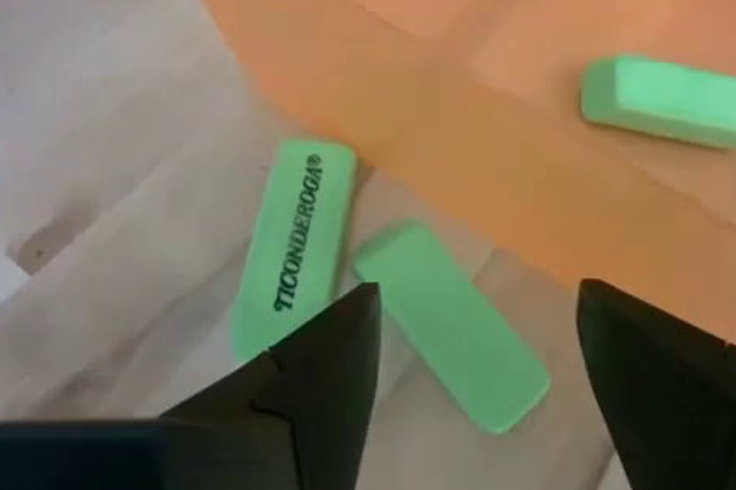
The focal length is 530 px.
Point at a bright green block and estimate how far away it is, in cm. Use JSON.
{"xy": [665, 100], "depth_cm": 16.4}
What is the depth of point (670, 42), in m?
0.192
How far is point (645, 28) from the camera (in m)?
0.193
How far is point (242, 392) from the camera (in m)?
0.064
